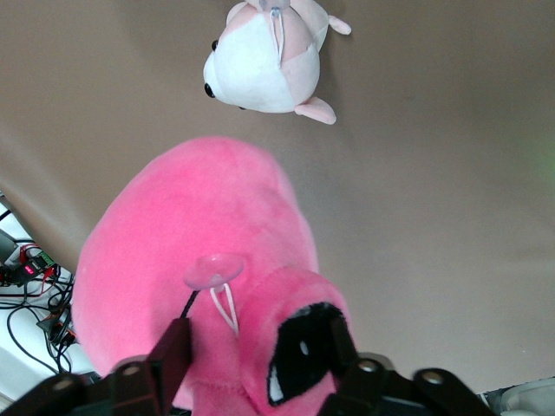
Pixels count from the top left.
### fingertips to the pink toy @ (211, 201), forward component along the tool axis only in m? Answer in JSON.
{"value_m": 0.019}

### Is the pink toy @ (211, 201) left or right of the gripper, and by how much in m? Answer in JSON. Use signs: + is right.
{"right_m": -0.025}

### From the gripper's perspective, how far above or below its aim is the pink toy @ (211, 201) in m? Answer in JSON. Count down as positive.
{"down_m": -0.062}

